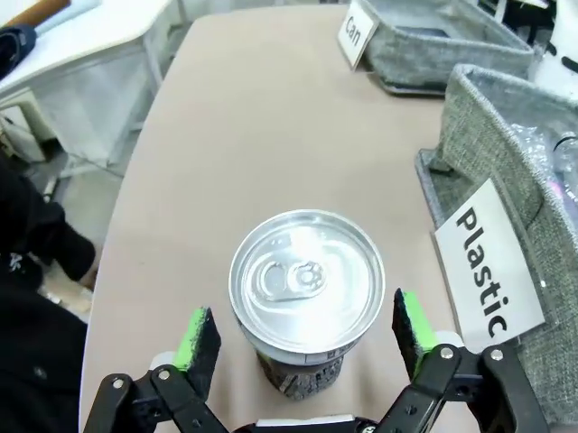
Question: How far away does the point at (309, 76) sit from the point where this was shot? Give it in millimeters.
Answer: ~411 mm

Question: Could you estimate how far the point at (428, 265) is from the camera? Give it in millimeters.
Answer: ~246 mm

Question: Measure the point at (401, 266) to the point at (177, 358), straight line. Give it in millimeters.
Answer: ~191 mm

